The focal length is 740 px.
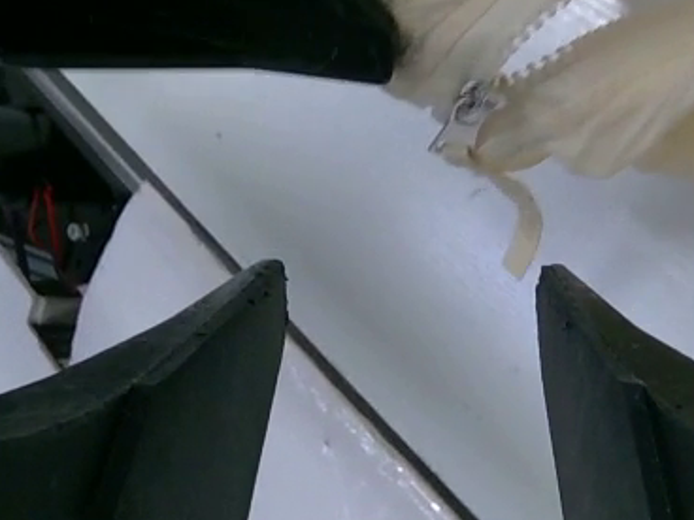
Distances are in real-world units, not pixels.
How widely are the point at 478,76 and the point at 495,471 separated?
200 millimetres

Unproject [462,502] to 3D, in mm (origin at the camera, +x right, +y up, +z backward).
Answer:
(48, -98, -309)

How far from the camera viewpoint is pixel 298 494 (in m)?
0.361

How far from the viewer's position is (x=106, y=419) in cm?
7.9

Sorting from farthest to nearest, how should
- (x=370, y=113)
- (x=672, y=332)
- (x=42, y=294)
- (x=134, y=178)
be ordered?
(x=42, y=294)
(x=134, y=178)
(x=370, y=113)
(x=672, y=332)

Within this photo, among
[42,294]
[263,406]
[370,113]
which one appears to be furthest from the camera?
[42,294]

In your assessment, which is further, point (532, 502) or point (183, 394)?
point (532, 502)

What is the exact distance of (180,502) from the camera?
0.097 metres

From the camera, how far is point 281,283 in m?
0.151

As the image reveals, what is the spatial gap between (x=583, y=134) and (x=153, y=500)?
0.350ft

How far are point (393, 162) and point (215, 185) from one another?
0.380ft

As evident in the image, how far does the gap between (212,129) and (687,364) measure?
342 millimetres

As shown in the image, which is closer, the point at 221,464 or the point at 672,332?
the point at 221,464

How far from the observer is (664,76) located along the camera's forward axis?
14.3 centimetres

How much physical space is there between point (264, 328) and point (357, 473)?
0.721 feet

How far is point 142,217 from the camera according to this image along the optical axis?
17.05 inches

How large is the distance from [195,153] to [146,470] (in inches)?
13.41

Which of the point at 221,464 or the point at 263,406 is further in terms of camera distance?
the point at 263,406

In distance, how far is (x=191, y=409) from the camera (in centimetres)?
9.9

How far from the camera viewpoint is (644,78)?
144 mm

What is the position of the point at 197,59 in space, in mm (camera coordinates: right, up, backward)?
(-28, 38, -141)

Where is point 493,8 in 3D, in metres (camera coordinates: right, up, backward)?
(0.028, 0.048, -0.136)

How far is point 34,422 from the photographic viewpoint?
2.96 inches
